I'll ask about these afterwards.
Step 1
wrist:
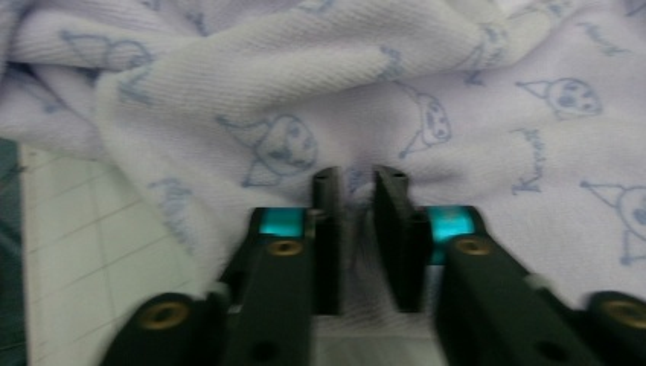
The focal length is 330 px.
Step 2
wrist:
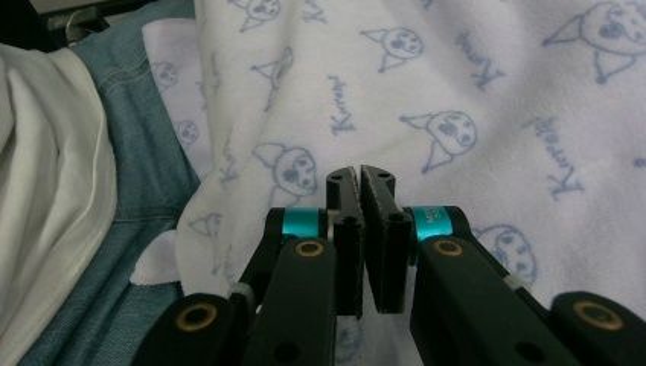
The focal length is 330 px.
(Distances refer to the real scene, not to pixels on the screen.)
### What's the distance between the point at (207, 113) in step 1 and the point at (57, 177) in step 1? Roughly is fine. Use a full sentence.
The straight-line distance between the point at (207, 113) in step 1 and the point at (57, 177) in step 1 is 9 centimetres.

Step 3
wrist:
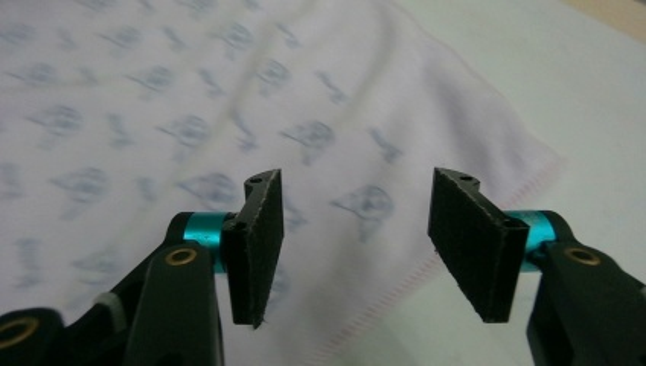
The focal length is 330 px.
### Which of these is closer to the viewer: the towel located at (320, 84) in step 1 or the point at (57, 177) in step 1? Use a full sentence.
From the camera's viewpoint, the closer of the towel located at (320, 84) in step 1 and the point at (57, 177) in step 1 is the towel located at (320, 84) in step 1.

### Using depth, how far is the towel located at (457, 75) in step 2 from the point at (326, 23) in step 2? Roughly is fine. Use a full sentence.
The 3D distance between the towel located at (457, 75) in step 2 and the point at (326, 23) in step 2 comes to 7 centimetres.

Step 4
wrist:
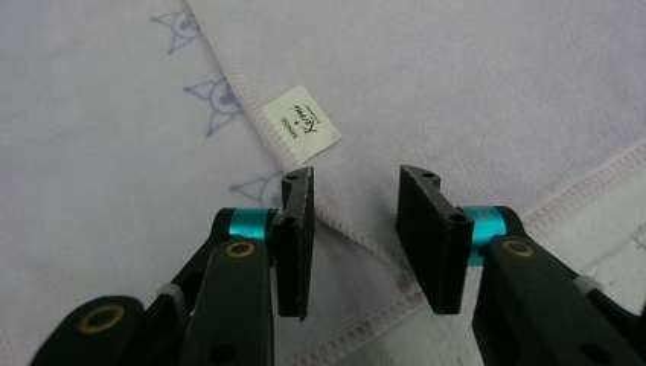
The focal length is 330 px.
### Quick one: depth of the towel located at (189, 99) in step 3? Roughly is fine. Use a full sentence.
Seen from the camera, the towel located at (189, 99) in step 3 lies at a depth of 20 centimetres.

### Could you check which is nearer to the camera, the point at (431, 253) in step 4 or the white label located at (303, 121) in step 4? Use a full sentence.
Of the point at (431, 253) in step 4 and the white label located at (303, 121) in step 4, the one in front from the camera's view is the point at (431, 253) in step 4.

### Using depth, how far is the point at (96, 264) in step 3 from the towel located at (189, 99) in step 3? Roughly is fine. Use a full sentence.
The vector from the point at (96, 264) in step 3 to the towel located at (189, 99) in step 3 has a length of 10 centimetres.

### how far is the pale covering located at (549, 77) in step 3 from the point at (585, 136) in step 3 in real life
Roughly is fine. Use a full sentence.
The real-world distance between the point at (585, 136) in step 3 and the pale covering located at (549, 77) in step 3 is approximately 5 centimetres.

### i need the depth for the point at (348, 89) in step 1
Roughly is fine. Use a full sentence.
The estimated depth of the point at (348, 89) in step 1 from the camera is 11 centimetres.

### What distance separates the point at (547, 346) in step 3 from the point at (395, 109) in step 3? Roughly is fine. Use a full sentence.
Taking depth into account, the point at (547, 346) in step 3 and the point at (395, 109) in step 3 are 15 centimetres apart.

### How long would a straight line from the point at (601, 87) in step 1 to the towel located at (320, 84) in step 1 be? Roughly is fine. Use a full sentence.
The 3D distance between the point at (601, 87) in step 1 and the towel located at (320, 84) in step 1 comes to 9 centimetres.

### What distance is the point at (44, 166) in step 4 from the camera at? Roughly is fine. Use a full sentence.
The point at (44, 166) in step 4 is at a depth of 17 centimetres.

